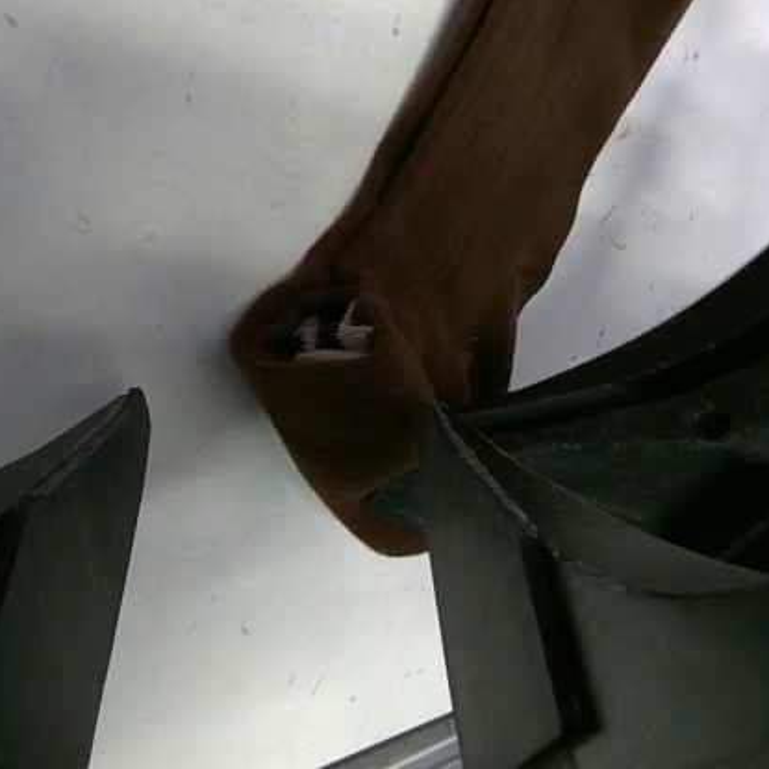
Q: How far is the dark brown fabric sock from where the picture was taken, in inches?
A: 7.6 inches
Q: Give me the side offset to the dark brown fabric sock, measured from the fingertips. I need it in inches.
A: 1.7 inches right
